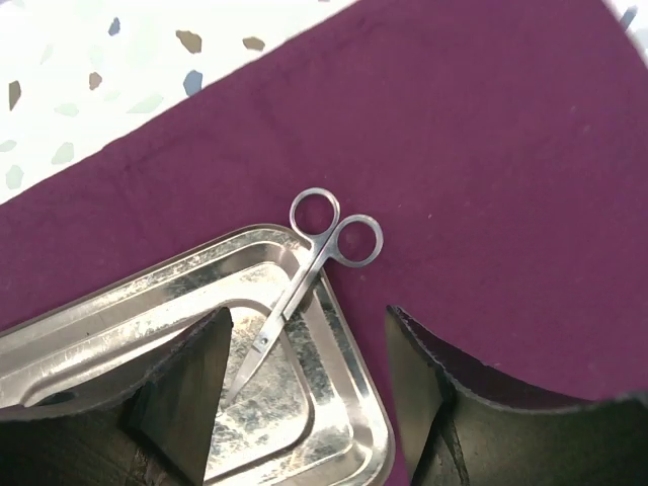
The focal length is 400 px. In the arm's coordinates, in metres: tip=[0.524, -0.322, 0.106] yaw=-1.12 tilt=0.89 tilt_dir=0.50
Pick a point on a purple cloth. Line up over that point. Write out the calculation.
Purple cloth: at (476, 124)
Spot straight below the gripper: (322, 296)
Offset right in the picture ≈ 0.088 m
Offset up in the picture ≈ 0.099 m
Picture right, in the arm's axes = (cos(yaw), sin(yaw)) = (cos(-1.12), sin(-1.12)) = (0.436, -0.900)
Picture up, in the arm's axes = (-sin(yaw), cos(yaw)) = (0.900, 0.436)
Move = offset right × picture right + offset up × picture up = 0.088 × (0.436, -0.900) + 0.099 × (0.900, 0.436) = (0.127, -0.036) m
Goal = tip + move = (0.524, -0.322) + (0.127, -0.036) = (0.651, -0.358) m
Length of the move = √(0.127² + (-0.036)²) = 0.132 m
Lined up already (within 0.02 m)? 0.132 ≥ 0.02, so no
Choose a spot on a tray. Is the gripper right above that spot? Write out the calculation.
Tray: at (307, 424)
Spot straight below the gripper: (322, 296)
Offset right in the picture ≈ -0.009 m
Offset up in the picture ≈ -0.073 m
Picture right, in the arm's axes = (cos(yaw), sin(yaw)) = (cos(-1.12), sin(-1.12)) = (0.436, -0.900)
Picture up, in the arm's axes = (-sin(yaw), cos(yaw)) = (0.900, 0.436)
Move = offset right × picture right + offset up × picture up = -0.009 × (0.436, -0.900) + (-0.073) × (0.900, 0.436) = (-0.070, -0.024) m
Goal = tip + move = (0.524, -0.322) + (-0.070, -0.024) = (0.454, -0.346) m
Length of the move = √((-0.070)² + (-0.024)²) = 0.074 m
Lined up (within 0.02 m)? 0.074 ≥ 0.02, so no
